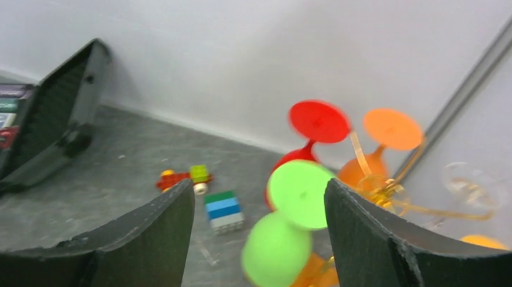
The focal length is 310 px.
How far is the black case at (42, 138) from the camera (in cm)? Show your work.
Physical size ≈ 36.4 cm
Endpoints: (10, 191), (103, 43)
Size in the image = √((103 - 10)² + (191 - 43)²) = 175 px
Distance = focal length × physical size / size in the image = 310 × 36.4 / 175 = 64.5 cm
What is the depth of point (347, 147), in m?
0.777
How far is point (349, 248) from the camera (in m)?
0.106
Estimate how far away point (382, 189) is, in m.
0.343
